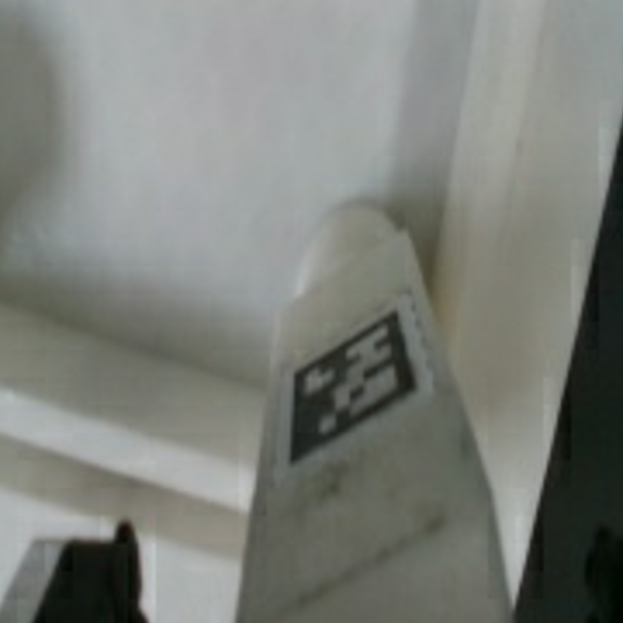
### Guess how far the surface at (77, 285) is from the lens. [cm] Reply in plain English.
Estimated at 15.0 centimeters.

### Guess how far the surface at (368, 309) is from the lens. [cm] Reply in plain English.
Estimated at 10.4 centimeters.

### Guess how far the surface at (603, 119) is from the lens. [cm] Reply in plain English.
Estimated at 11.2 centimeters.

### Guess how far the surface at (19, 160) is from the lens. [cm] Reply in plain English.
Estimated at 14.4 centimeters.

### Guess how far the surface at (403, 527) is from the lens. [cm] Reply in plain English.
Estimated at 6.2 centimeters.

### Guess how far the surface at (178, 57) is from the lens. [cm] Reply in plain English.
Estimated at 13.8 centimeters.

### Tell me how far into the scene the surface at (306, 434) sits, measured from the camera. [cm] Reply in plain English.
8.4 centimeters, roughly.

